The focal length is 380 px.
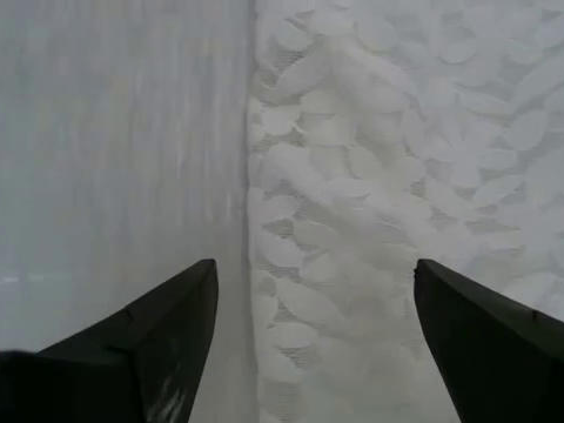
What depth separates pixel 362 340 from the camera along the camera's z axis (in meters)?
0.156

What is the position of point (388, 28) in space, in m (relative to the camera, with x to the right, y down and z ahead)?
(0.048, -0.083, 0.172)

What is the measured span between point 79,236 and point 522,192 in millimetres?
190

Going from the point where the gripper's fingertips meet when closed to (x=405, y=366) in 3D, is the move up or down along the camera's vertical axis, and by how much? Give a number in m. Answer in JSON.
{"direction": "down", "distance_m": 0.044}

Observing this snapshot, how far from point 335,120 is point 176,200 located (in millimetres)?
77

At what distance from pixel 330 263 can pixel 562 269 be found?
0.099m

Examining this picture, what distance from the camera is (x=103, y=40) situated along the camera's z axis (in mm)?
169

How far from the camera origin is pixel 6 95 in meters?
0.164

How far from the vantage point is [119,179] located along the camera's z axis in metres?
0.162

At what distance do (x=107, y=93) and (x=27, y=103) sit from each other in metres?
0.035

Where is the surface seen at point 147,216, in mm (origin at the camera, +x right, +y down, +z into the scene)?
(-57, 2, 160)

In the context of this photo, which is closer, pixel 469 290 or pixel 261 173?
pixel 469 290

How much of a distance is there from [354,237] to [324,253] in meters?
0.014

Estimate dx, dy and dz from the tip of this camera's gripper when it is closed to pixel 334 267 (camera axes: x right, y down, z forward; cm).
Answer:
(1.2, 0.4, 5.0)

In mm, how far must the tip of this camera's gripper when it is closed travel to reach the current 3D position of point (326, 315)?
54

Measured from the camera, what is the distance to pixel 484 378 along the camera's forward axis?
0.075 metres

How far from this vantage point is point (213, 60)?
0.169 m

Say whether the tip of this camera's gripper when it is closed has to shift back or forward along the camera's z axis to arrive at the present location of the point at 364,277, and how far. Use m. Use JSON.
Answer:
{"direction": "forward", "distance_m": 0.050}

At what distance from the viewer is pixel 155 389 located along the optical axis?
0.067m

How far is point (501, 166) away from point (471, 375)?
0.381ft

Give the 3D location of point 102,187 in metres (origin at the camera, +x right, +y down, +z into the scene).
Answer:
(-0.076, -0.010, 0.161)

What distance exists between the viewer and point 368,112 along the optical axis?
168mm

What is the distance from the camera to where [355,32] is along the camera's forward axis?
6.78 inches

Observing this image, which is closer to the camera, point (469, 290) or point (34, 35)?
point (469, 290)
